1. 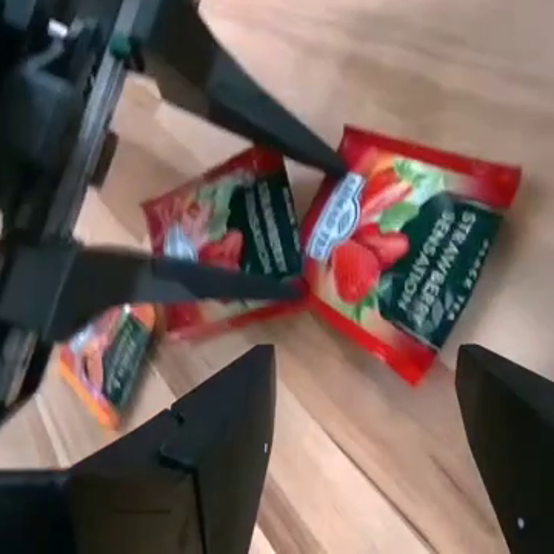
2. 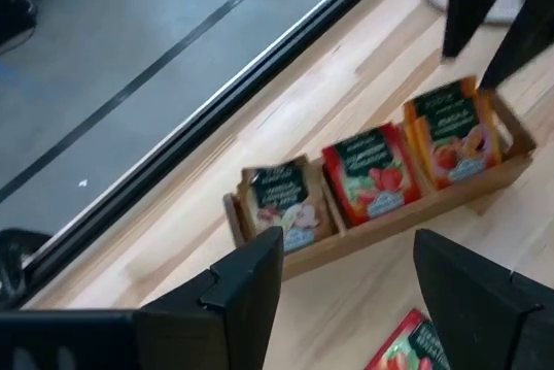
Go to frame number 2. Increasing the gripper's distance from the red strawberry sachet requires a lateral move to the left.
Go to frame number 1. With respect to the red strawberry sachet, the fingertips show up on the left side of the frame.
